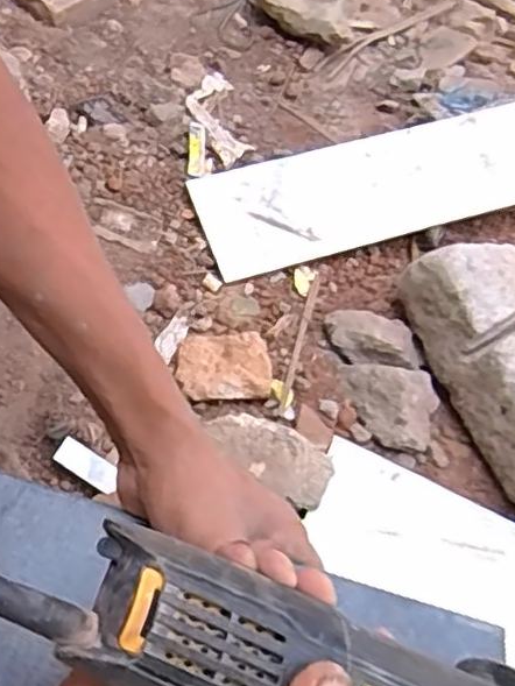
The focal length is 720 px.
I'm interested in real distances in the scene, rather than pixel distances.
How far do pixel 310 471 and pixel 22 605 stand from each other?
26.8cm

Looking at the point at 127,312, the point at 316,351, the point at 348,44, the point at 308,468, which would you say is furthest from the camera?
the point at 348,44

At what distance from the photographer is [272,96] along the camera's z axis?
0.711 m

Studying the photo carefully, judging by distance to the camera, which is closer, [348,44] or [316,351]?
[316,351]

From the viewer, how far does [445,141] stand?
66.9 cm

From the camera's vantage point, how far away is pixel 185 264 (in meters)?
0.585

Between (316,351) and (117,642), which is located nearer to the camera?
(117,642)

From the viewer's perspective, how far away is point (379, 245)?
2.083 feet

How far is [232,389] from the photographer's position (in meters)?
0.530

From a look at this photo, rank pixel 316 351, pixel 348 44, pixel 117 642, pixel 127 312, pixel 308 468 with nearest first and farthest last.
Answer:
pixel 117 642 < pixel 127 312 < pixel 308 468 < pixel 316 351 < pixel 348 44

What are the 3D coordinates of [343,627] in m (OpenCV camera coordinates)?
(0.030, 0.106, 0.310)

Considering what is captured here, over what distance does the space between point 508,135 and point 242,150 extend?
244 millimetres

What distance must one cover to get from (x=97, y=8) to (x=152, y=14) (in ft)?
0.198

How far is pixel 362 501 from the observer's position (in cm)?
52.4

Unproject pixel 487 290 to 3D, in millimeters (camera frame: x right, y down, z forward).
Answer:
(163, -43, 554)

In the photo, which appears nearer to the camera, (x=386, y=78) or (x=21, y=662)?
(x=21, y=662)

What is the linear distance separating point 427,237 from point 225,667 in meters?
0.449

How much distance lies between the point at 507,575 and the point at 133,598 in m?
0.320

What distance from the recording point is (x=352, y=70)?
754 millimetres

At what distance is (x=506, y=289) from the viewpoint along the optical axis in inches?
21.92

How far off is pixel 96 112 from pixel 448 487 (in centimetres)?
42.5

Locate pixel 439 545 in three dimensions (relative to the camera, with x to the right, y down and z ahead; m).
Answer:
(0.113, 0.125, 0.524)

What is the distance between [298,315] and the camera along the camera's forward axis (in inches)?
23.22
